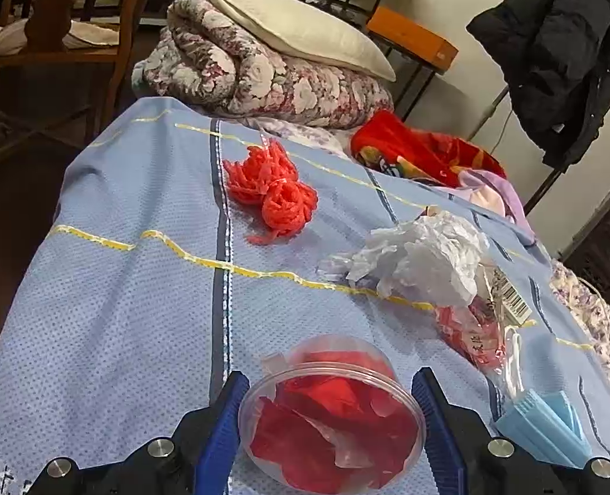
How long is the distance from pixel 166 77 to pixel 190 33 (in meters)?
0.140

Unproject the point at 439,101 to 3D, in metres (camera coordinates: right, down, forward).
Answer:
(0.601, -0.687, 1.494)

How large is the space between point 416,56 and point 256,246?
135.4cm

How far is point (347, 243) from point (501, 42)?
79.4 centimetres

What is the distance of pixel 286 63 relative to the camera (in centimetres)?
83.2

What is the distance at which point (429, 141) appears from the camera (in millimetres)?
1036

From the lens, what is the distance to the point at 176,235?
189mm

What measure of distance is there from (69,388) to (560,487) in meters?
0.157

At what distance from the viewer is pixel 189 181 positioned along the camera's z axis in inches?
9.04

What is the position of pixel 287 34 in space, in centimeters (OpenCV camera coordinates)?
(-5.3, -54.0, 80.6)

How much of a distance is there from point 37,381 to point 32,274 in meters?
0.056

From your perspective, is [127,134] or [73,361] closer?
[73,361]

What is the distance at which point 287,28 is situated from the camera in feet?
2.673

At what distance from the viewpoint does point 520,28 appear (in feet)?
2.098

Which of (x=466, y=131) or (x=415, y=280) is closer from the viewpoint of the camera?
(x=415, y=280)

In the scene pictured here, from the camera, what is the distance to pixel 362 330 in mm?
194

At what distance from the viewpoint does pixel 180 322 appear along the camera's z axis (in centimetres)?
15.2

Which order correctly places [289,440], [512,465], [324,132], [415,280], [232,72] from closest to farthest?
[512,465], [289,440], [415,280], [232,72], [324,132]

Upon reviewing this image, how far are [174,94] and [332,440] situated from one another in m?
0.918

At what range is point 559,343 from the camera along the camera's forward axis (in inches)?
11.14

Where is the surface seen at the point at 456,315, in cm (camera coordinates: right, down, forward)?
(9.1, 4.0, 20.1)

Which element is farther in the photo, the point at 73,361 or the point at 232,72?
the point at 232,72

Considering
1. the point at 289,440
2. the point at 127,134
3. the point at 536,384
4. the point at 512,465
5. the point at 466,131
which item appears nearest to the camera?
the point at 512,465
